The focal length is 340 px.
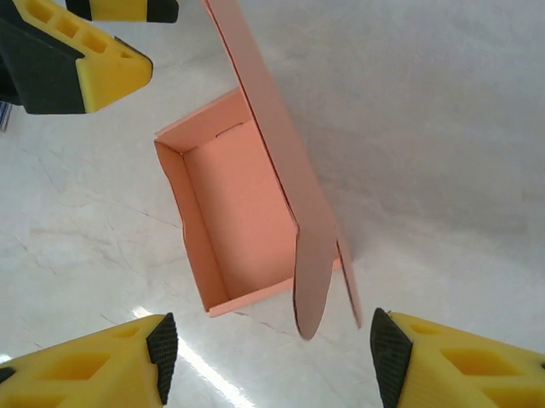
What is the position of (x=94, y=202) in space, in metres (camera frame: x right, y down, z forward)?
(-0.172, -0.002, 0.328)

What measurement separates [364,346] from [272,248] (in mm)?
97

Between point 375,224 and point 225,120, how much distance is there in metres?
0.147

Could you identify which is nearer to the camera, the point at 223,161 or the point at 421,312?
the point at 421,312

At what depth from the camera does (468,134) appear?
0.240 m

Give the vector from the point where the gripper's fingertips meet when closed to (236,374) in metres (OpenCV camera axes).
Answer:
(-0.026, 0.094, 0.161)

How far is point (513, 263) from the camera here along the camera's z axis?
21.6 centimetres

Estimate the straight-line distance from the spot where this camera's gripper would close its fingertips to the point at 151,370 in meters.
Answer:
0.033

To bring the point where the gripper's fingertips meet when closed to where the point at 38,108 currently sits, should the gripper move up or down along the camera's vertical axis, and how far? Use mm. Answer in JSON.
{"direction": "up", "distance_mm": 86}

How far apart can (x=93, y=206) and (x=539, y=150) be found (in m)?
0.373

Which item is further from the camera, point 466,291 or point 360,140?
point 360,140

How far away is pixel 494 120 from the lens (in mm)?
237

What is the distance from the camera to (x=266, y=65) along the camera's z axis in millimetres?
302

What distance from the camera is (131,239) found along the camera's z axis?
1.005 ft

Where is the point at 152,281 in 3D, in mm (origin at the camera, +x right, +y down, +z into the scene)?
(-102, 67, 291)

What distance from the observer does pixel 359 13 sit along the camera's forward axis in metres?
0.286

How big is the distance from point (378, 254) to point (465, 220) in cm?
6.3

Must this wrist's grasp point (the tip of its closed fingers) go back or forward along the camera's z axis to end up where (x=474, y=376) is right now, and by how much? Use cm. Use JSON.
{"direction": "back", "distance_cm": 3.4}

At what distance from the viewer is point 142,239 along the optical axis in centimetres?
30.2

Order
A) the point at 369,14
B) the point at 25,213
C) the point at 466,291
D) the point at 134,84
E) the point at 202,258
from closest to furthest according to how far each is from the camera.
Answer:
the point at 134,84 → the point at 466,291 → the point at 202,258 → the point at 369,14 → the point at 25,213

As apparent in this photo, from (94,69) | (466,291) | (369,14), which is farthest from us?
(369,14)

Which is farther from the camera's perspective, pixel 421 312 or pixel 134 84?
pixel 421 312

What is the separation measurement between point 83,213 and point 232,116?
0.181 meters

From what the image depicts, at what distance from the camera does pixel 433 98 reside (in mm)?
253

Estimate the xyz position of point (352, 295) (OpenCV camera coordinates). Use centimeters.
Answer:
(6.0, 6.4, 23.7)

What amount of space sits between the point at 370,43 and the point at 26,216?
37.8 centimetres

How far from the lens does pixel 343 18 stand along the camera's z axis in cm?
28.9
